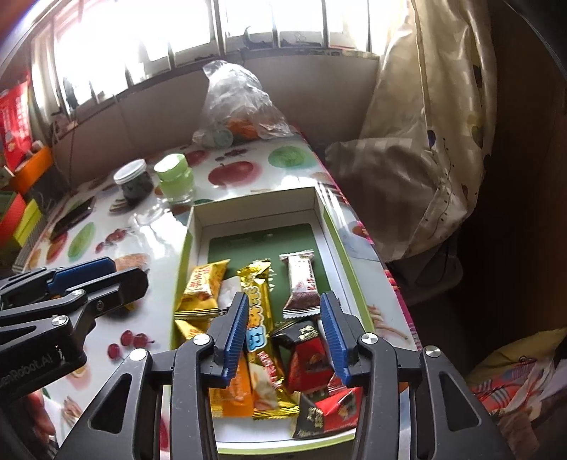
* **farther of the yellow peanut-crisp pack seen at (204, 283) and the surface at (348, 247):** the surface at (348, 247)
* **the surface at (233, 117) to the white-and-brown nougat bar seen at (301, 283) straight line:** 38 centimetres
* **line length the surface at (333, 258) to the surface at (388, 275):** 6 centimetres
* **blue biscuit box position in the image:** blue biscuit box not visible
* **distance from camera to the green-rimmed open box seen at (333, 230):** 20 centimetres
* **pixel of the long gold bar:** (259, 311)
* **less depth (the surface at (159, 159) vs the surface at (252, 310)):** the surface at (252, 310)
